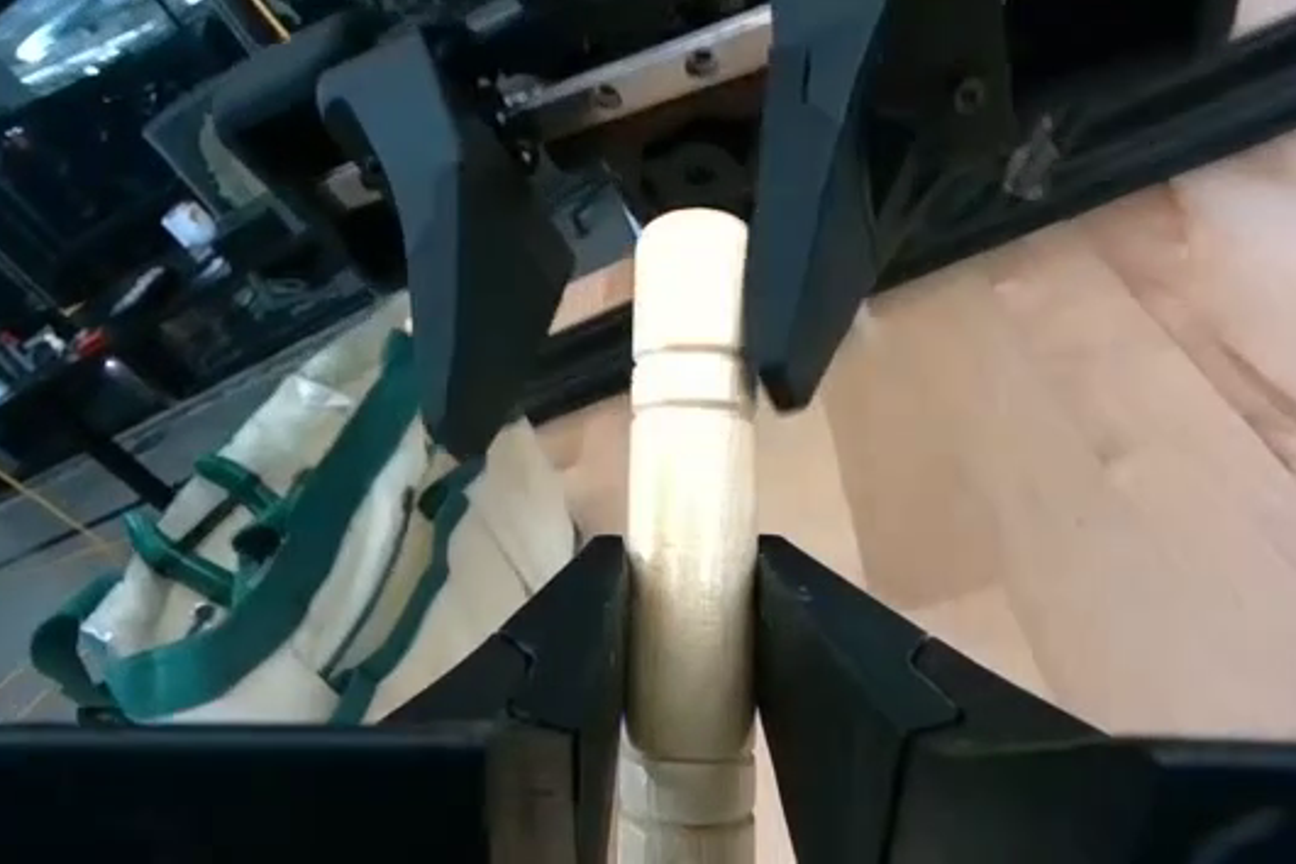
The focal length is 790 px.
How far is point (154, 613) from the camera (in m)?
0.278
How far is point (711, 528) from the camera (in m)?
0.101
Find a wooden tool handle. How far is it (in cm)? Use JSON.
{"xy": [694, 477], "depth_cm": 10.3}
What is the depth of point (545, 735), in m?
0.055
